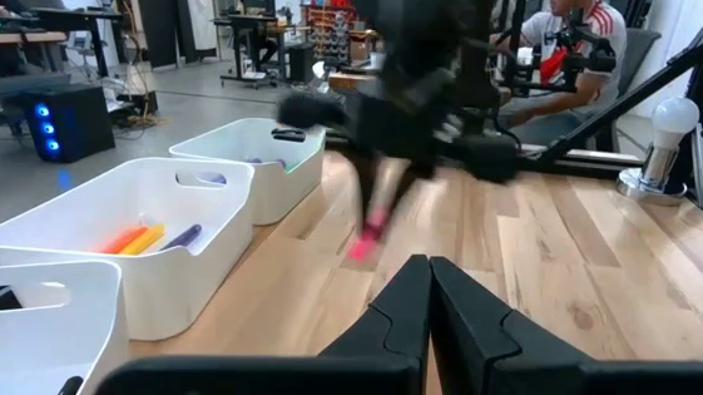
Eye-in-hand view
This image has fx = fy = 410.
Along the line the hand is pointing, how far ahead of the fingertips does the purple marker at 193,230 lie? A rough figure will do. 32 centimeters
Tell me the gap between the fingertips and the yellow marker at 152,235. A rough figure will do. 42 centimeters
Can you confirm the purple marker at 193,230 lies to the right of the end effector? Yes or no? no
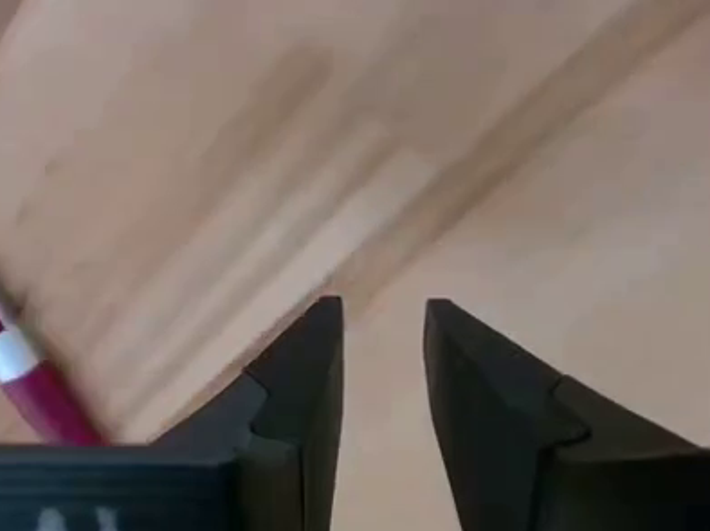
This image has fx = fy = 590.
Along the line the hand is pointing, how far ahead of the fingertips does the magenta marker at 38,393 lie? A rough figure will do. 4 centimeters
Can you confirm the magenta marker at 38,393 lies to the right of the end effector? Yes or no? no
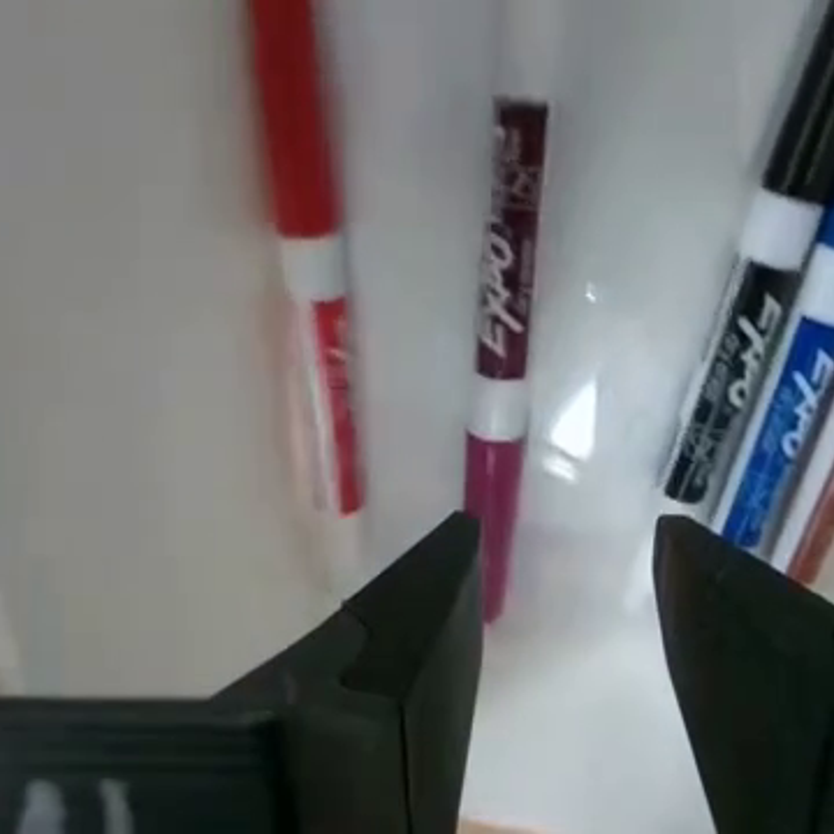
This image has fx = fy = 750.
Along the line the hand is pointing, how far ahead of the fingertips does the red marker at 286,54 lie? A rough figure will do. 4 centimeters
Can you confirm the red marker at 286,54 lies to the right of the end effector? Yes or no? no
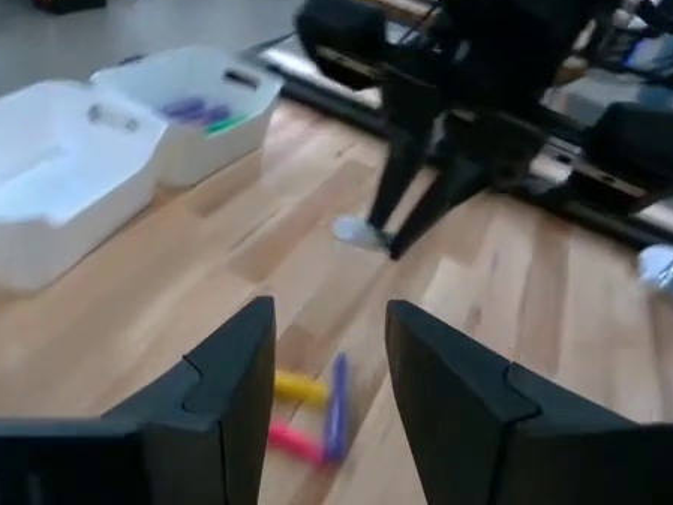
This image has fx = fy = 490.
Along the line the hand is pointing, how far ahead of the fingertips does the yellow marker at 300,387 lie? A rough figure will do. 20 centimeters
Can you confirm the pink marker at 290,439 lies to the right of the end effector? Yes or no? no
